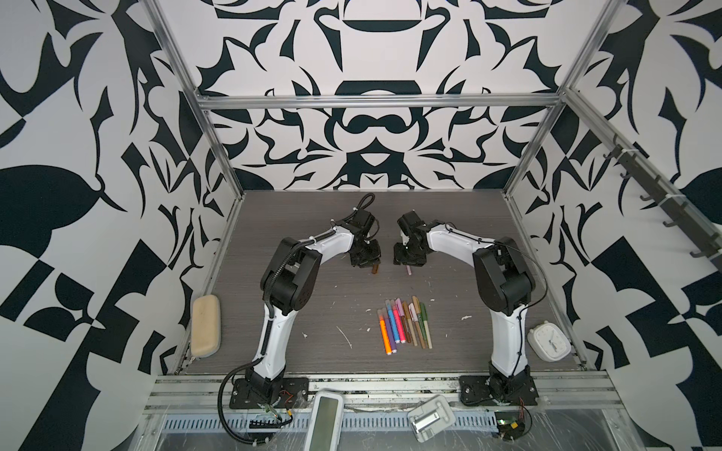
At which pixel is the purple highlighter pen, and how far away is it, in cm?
(390, 335), 84.0 cm
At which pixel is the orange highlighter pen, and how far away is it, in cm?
(384, 335), 84.1 cm
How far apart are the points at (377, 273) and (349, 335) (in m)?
0.23
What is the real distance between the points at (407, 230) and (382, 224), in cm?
9.1
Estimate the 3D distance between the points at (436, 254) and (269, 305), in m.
0.64
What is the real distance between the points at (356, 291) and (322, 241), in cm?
35.8
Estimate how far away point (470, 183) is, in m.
1.26
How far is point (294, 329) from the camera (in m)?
0.64
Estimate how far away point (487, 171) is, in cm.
120.8
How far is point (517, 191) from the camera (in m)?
1.22
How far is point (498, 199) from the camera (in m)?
1.23
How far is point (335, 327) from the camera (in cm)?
86.7
